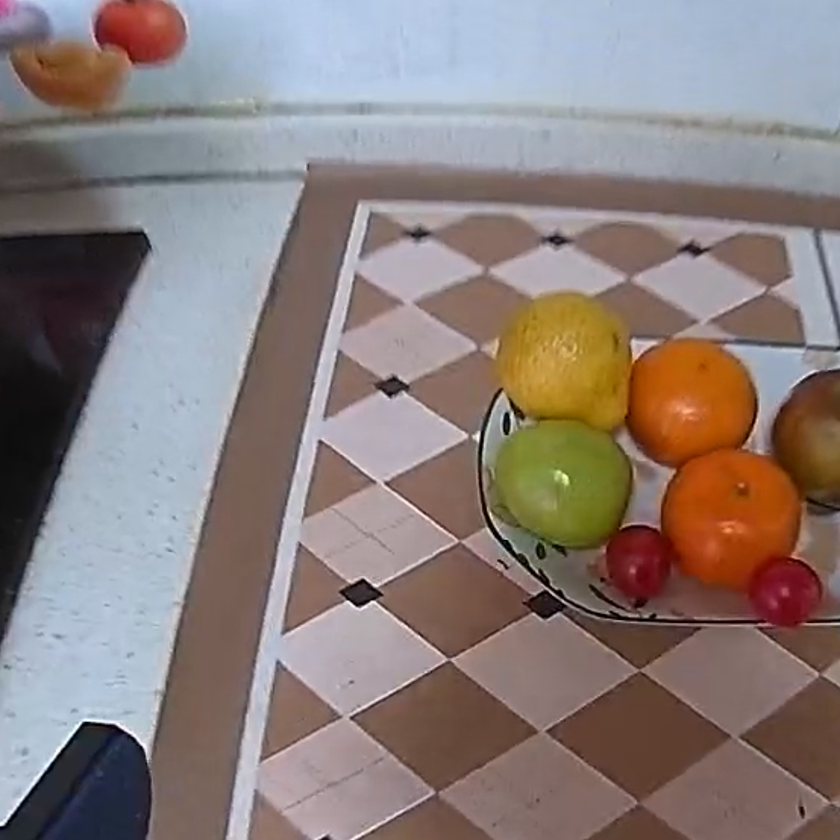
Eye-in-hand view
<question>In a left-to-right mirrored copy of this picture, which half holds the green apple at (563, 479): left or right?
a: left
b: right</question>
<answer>a: left</answer>
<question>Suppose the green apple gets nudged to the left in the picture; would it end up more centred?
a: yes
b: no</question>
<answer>a: yes</answer>
